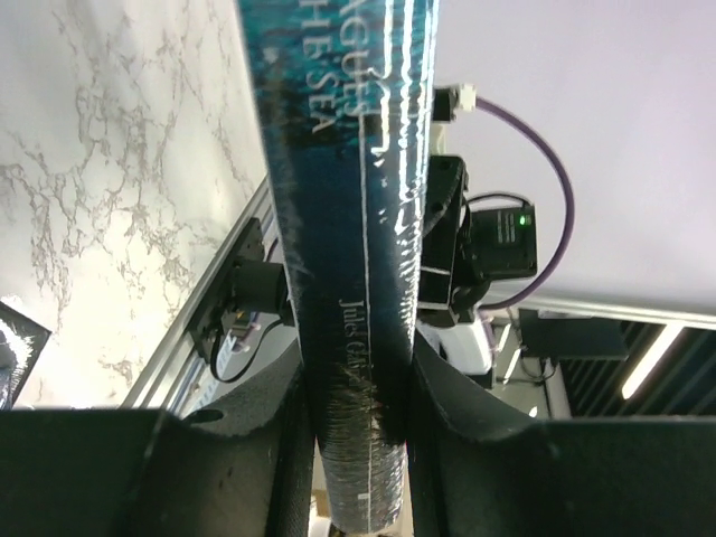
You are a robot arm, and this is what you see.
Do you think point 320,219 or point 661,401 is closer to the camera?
Point 320,219.
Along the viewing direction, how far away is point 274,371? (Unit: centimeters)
Approx. 9.8cm.
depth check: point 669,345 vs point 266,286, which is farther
Point 669,345.
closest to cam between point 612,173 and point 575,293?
Point 612,173.
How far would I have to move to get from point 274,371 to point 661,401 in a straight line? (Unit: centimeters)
Approx. 396.5cm.
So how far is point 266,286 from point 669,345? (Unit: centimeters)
Approx. 364.1cm.
